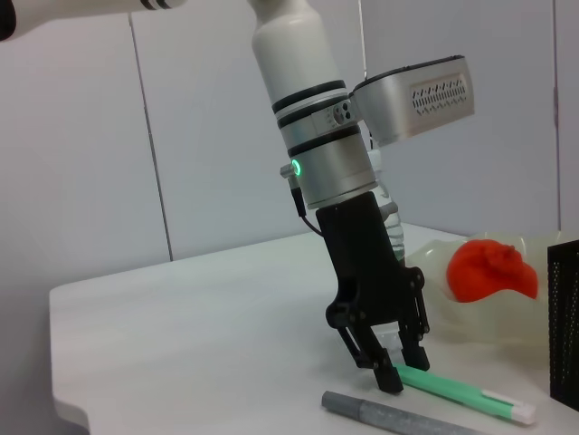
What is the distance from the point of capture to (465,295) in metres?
0.543

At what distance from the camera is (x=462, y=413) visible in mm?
384

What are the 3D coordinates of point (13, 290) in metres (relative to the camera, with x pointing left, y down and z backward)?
(0.424, 0.108, -0.830)

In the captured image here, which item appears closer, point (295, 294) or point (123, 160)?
point (295, 294)

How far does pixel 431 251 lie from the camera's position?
23.65 inches

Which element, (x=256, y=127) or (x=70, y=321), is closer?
(x=70, y=321)

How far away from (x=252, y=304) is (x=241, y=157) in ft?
1.165

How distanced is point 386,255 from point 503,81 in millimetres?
455

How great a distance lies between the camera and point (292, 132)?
0.399 metres

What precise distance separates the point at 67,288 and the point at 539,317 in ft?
2.136

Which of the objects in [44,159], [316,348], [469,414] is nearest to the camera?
[469,414]

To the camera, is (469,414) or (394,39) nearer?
(469,414)

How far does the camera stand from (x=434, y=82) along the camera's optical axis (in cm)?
36.2

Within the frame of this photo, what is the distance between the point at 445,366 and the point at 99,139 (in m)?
0.629

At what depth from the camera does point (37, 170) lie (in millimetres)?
821

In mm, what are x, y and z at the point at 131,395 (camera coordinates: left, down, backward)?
(139, 150, -467)

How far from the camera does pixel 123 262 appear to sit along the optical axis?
35.03 inches

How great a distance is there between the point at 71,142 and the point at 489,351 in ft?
2.166

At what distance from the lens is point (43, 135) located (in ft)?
2.681

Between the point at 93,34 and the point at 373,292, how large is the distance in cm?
64.5

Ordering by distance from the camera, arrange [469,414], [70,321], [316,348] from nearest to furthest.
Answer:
[469,414] → [316,348] → [70,321]

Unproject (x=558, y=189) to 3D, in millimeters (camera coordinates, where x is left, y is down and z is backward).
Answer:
(-330, -36, -694)

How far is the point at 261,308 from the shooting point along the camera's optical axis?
0.638 metres
